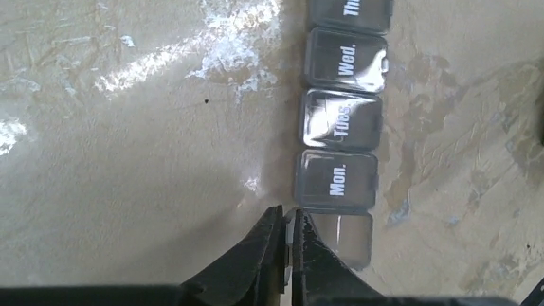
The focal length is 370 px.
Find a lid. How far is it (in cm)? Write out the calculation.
Pixel: (339, 120)
Endpoints: (302, 117), (381, 124)
Apparent size = sqrt((381 - 302)^2 + (124 - 117)^2) = 79 px
True size ≈ 4.1 cm
Depth = focal length * true size / apparent size = 370 * 4.1 / 79 = 19.2 cm
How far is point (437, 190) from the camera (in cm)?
24.1
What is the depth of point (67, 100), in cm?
14.7
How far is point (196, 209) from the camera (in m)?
0.173
